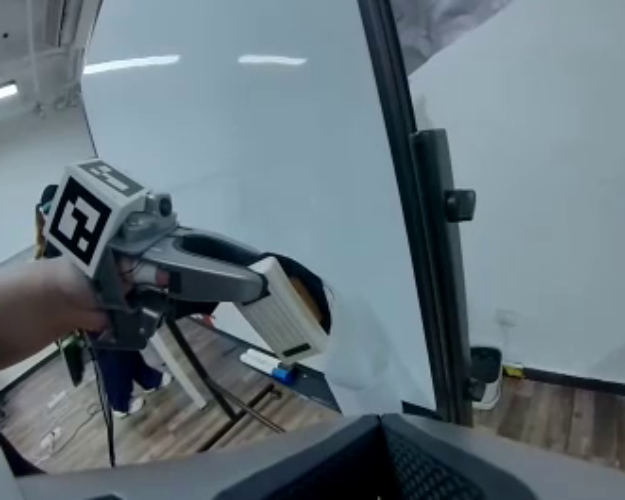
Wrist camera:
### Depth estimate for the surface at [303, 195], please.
304 millimeters.

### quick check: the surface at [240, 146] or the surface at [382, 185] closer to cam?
The surface at [382, 185].

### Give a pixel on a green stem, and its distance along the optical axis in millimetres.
No green stem in view, so I can't say.

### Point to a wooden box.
There isn't a wooden box in this view.

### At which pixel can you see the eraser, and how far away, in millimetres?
[282, 304], 254 millimeters

